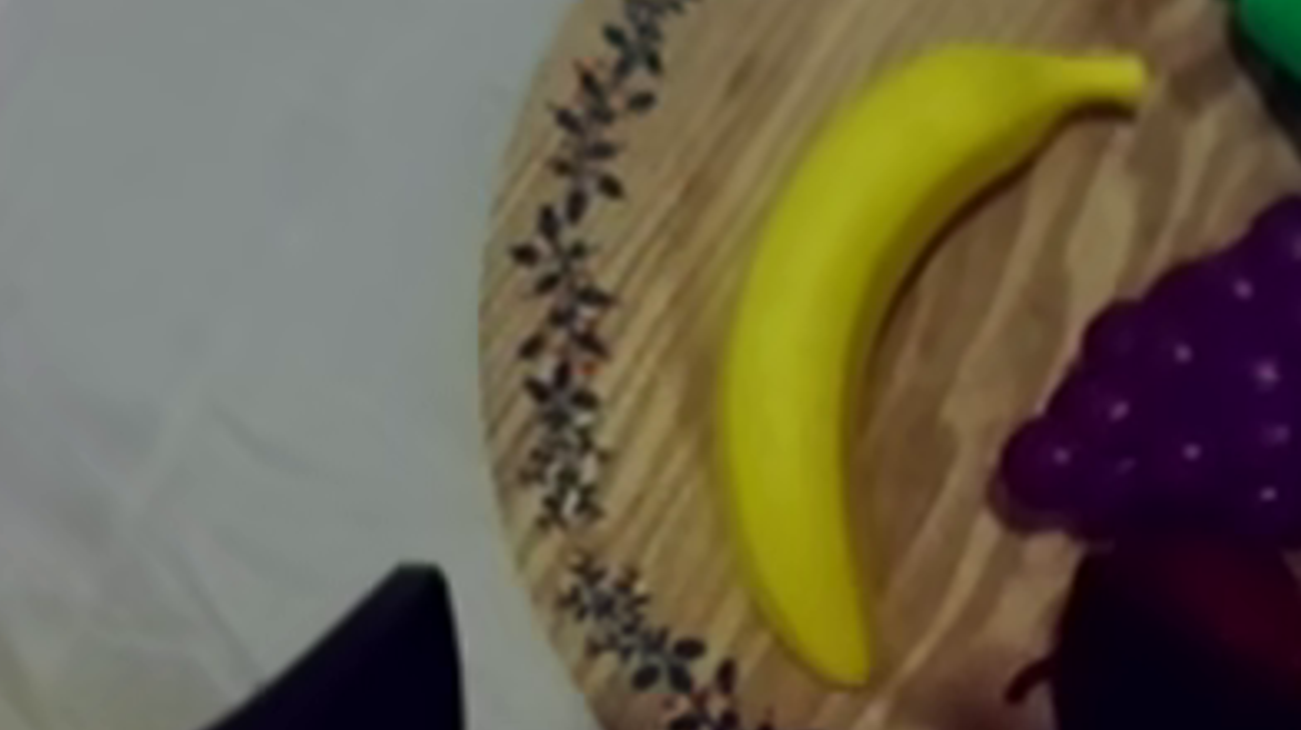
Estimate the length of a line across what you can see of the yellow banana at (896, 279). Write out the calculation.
Real span ~ 13.7 cm
Edge pixels: (751, 586), (1007, 47)
Span in the image = sqrt((1007 - 751)**2 + (586 - 47)**2) = 597 px
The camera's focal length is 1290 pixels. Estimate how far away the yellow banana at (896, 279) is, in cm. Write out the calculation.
Depth = focal length * real span / span in the image = 1290 * 13.7 / 597 = 29.6 cm
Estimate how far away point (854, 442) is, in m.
0.305
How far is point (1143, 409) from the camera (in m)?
0.248
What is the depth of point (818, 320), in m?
0.280
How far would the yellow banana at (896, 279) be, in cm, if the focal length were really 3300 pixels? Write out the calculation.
Depth = focal length * real span / span in the image = 3300 * 13.7 / 597 = 75.7 cm
